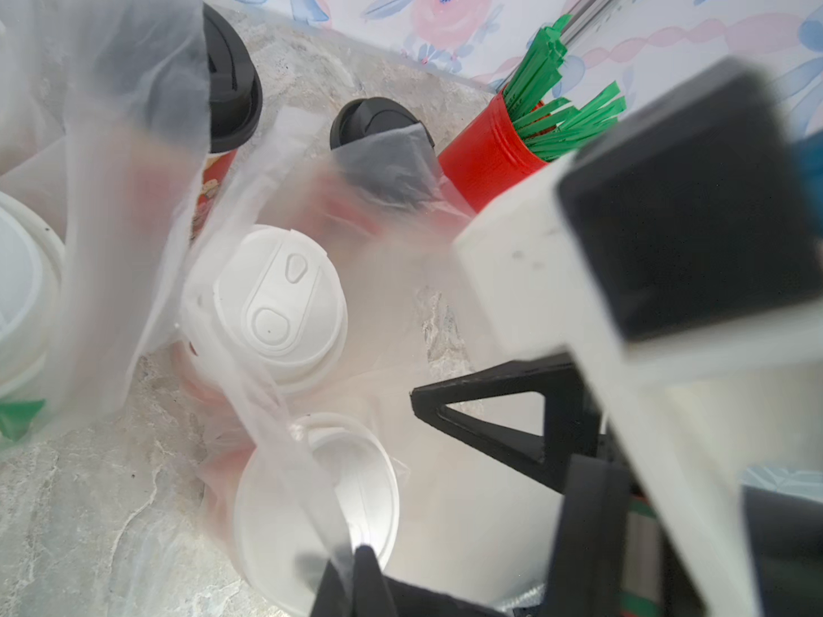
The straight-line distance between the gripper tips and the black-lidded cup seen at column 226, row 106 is 21.6 cm.
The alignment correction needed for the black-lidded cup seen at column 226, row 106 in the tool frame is 7.2 cm left and 10.3 cm up.
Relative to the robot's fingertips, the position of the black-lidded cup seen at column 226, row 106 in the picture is higher.
